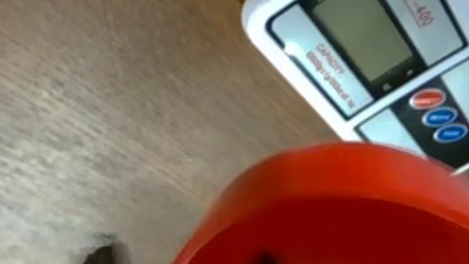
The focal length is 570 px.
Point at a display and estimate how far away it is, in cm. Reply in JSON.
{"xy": [354, 18], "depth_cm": 20.2}
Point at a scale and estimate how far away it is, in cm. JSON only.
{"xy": [424, 25], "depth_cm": 21.0}
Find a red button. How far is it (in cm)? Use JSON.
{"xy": [427, 97], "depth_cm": 23.7}
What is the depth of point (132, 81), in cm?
21.5
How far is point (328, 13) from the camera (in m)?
0.198
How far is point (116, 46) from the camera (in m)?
0.204
